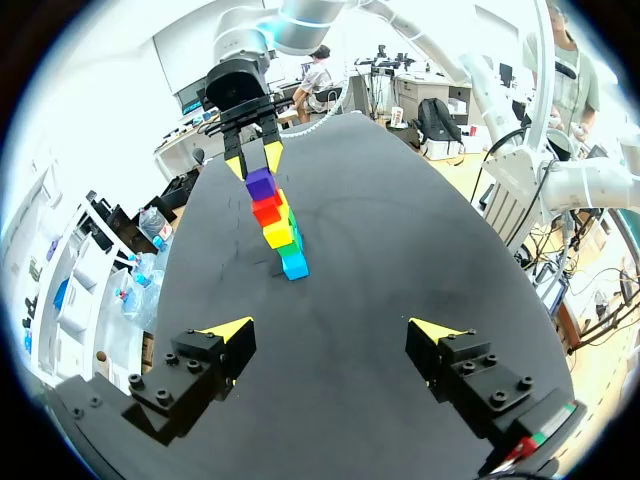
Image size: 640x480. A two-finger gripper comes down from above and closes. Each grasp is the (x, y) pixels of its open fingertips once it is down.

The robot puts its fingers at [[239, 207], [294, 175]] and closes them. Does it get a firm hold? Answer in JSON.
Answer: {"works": true}

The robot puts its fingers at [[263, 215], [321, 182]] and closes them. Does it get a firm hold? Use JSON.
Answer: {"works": false, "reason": "misses"}

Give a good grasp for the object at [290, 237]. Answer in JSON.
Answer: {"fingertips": [[239, 210], [293, 183]]}

